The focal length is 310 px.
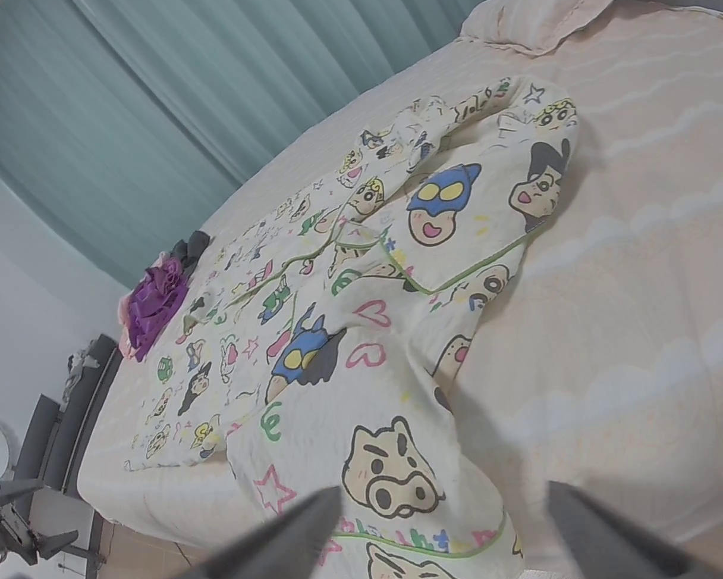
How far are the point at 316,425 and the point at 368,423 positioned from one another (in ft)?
0.10

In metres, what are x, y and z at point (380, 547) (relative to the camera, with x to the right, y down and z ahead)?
(0.002, 0.103, 0.099)

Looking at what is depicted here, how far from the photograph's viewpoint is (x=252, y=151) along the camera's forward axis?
168.8 centimetres

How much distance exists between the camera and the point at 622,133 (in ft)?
0.52

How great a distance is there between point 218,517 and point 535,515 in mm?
237

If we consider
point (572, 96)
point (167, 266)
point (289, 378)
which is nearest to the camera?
point (289, 378)

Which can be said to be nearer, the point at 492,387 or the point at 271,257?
the point at 492,387

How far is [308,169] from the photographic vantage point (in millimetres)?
647

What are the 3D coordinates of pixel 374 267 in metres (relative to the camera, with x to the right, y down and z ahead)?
(0.008, -0.013, 0.190)

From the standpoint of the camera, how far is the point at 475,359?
0.13 metres

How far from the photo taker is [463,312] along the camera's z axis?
0.14 meters

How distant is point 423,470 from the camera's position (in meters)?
0.10

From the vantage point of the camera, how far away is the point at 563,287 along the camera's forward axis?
122mm

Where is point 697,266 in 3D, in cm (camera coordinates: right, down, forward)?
(13.9, -1.6, 8.2)

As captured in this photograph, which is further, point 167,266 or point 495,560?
point 167,266

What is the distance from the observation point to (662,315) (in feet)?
0.27

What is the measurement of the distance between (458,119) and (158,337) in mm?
749

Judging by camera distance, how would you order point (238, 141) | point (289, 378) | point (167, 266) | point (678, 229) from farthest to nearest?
point (238, 141), point (167, 266), point (289, 378), point (678, 229)

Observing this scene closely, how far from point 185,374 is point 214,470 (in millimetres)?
198

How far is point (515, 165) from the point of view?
5.79 inches

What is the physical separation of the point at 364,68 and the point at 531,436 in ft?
5.57

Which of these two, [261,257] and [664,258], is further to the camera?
[261,257]

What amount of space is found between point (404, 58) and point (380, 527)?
1719mm
